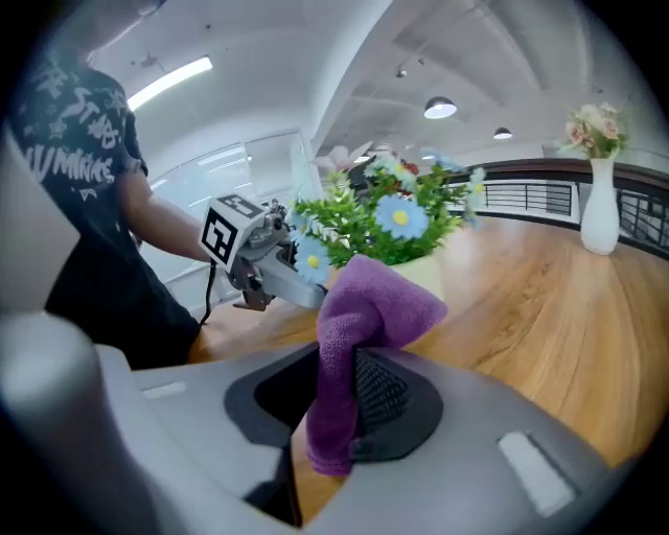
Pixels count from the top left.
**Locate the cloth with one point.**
(366, 320)

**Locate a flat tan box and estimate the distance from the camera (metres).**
No flat tan box visible

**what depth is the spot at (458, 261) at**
0.257 m

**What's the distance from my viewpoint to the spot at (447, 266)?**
0.252 m

